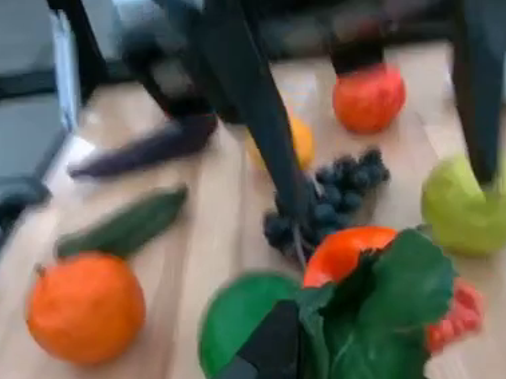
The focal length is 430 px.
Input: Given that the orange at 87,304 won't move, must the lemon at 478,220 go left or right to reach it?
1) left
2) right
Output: 1) left
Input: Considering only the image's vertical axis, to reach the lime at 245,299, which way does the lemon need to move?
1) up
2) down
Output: 2) down
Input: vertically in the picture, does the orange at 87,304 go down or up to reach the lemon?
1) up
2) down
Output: 1) up
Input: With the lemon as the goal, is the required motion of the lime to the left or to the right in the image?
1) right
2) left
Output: 1) right
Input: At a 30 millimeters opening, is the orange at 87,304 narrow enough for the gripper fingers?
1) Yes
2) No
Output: 2) No
